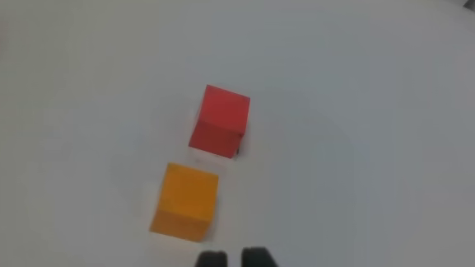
Operator: Tell me if the small orange matte cube at pixel (x=188, y=194) would slide into a 0.07 m opening without touching the sides. Return a boolean.
Robot: true
Operator: How much is the width of the red block? Give it in m.
Robot: approximately 0.040 m
Operator: i need the depth for the small orange matte cube at pixel (x=188, y=194)
Give it in m.
Robot: approximately 0.356 m
Operator: How far into the scene is the red block, counting from the camera? Give it in m.
Robot: approximately 0.405 m
